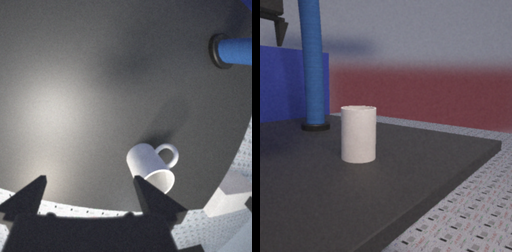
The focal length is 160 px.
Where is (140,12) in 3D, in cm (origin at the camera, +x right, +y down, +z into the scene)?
(4.2, -22.5, 26.5)

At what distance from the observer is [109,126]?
33.0cm

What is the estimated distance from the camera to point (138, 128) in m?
0.35

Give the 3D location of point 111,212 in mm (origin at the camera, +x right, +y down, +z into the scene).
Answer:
(-116, 886, 1459)

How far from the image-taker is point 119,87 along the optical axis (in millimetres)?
307

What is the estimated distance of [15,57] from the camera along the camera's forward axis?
0.771 feet

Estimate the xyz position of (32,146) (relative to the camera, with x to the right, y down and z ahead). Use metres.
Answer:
(-0.204, 0.046, 0.304)

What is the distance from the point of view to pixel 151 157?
0.31 m

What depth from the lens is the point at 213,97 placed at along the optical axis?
371 millimetres

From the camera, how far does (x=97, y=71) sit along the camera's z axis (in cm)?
28.7

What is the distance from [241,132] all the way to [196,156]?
8.02 inches

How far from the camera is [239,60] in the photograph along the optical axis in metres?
0.27

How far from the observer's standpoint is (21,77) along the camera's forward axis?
0.25 m

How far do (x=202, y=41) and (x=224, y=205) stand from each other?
151.4 cm

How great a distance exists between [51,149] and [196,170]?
0.41 meters

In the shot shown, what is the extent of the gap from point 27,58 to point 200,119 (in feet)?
1.37

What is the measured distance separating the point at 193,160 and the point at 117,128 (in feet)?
0.82
